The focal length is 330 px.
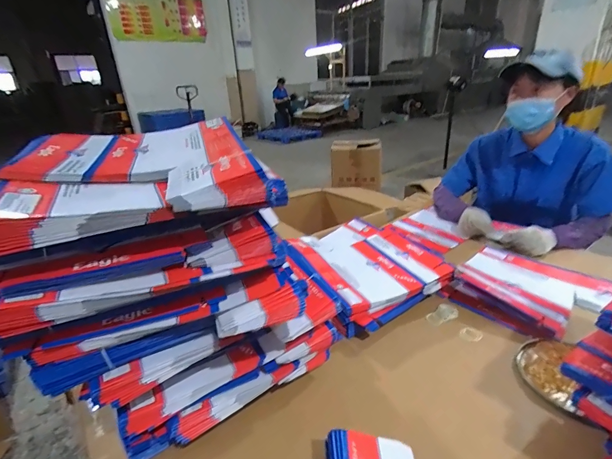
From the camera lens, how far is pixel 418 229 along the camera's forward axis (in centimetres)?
111.4

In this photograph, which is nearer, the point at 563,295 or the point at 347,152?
the point at 563,295

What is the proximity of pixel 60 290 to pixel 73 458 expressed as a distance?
3.902 feet

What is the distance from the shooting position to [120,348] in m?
0.396

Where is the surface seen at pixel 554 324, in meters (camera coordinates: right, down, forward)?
(0.500, 0.191, 0.670)

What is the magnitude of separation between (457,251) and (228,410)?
761mm

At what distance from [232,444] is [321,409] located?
0.481ft

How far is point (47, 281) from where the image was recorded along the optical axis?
33.5cm

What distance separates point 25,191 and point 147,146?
20.4cm

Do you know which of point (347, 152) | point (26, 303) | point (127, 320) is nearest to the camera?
point (26, 303)

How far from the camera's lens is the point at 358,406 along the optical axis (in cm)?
54.5

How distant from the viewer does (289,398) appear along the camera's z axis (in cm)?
57.4

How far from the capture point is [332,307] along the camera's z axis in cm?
51.1

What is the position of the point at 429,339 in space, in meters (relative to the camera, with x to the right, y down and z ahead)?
(0.254, 0.225, 0.683)

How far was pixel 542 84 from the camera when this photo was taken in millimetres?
918

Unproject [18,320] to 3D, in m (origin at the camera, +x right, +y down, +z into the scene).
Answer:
(-0.272, 0.086, 0.314)

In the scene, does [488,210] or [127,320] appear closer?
[127,320]

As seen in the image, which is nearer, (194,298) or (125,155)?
(194,298)

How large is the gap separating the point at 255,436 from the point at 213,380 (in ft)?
0.393

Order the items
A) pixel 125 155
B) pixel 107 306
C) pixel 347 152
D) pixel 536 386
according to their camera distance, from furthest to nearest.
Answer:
pixel 347 152 > pixel 536 386 > pixel 125 155 > pixel 107 306

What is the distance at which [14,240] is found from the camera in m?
0.304

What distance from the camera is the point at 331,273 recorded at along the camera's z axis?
0.767 metres

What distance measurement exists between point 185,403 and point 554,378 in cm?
60.9
